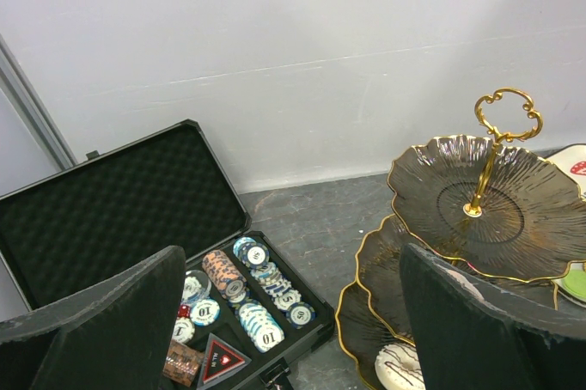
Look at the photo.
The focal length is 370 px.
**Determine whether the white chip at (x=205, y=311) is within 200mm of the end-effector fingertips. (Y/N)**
N

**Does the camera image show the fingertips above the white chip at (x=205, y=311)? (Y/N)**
Y

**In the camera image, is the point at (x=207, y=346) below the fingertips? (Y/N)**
Y

